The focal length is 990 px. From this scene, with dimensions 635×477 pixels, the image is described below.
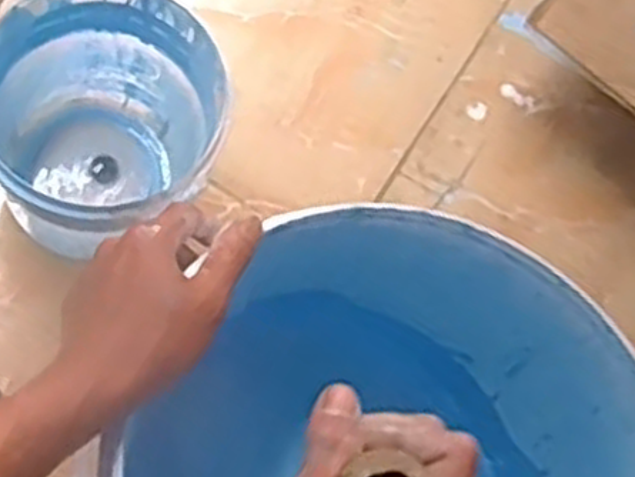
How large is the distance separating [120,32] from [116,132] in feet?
0.489

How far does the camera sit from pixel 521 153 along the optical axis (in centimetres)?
106.3

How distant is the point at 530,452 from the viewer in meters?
0.724

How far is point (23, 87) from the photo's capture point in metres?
0.899

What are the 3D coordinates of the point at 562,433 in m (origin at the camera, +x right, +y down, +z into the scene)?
(0.144, 0.117, 0.685)

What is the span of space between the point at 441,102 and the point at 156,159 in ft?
0.994

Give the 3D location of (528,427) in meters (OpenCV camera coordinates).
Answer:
(0.131, 0.121, 0.723)

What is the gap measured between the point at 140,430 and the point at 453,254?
0.263 m

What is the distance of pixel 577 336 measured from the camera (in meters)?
0.635

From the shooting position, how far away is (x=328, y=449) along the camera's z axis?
17.49 inches

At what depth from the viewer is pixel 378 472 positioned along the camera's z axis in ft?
1.372

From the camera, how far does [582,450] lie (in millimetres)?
668

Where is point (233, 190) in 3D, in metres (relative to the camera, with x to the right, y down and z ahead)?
(-0.085, -0.047, 0.974)

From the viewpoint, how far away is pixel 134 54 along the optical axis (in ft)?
2.911

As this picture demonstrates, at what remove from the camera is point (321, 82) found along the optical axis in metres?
1.032
